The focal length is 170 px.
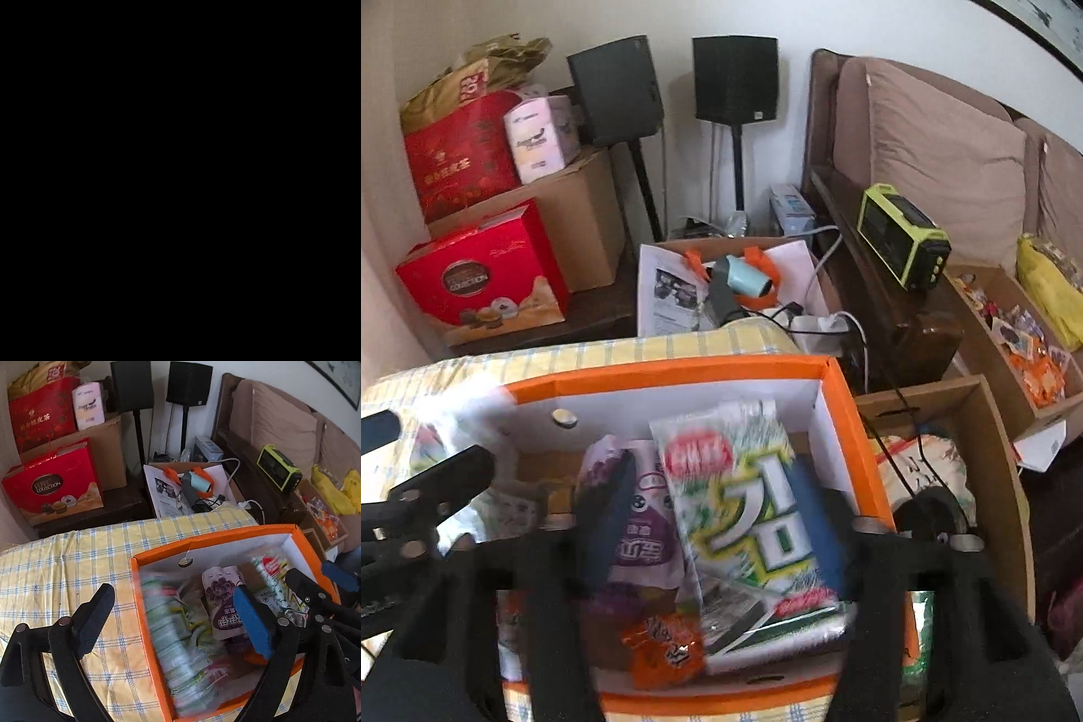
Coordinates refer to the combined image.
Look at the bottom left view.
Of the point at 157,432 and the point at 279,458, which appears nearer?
the point at 279,458

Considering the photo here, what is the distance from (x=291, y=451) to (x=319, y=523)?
1.290ft

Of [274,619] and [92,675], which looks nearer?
[274,619]

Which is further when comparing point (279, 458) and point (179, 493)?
point (179, 493)

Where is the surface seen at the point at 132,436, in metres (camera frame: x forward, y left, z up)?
(0.713, 0.233, 0.521)

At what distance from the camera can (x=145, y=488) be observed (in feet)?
2.035

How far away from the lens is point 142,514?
60.2 centimetres

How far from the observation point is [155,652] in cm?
12.3

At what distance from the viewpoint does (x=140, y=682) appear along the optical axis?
0.153 m

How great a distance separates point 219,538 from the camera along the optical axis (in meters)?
0.206

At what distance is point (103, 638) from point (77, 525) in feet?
1.495

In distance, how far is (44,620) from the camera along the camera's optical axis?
175mm

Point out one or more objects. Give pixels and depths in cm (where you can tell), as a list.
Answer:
- orange box (233, 535): 20.9 cm
- seaweed packet (181, 641)
- red Collection gift box (55, 486): 40.3 cm
- yellow checked cloth (64, 566): 22.8 cm

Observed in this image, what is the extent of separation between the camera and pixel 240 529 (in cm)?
21.1

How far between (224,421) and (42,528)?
1010mm

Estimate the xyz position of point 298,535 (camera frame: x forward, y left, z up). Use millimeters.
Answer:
(218, -183, 9)

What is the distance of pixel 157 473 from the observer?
59.2 centimetres

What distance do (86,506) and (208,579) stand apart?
0.500 m
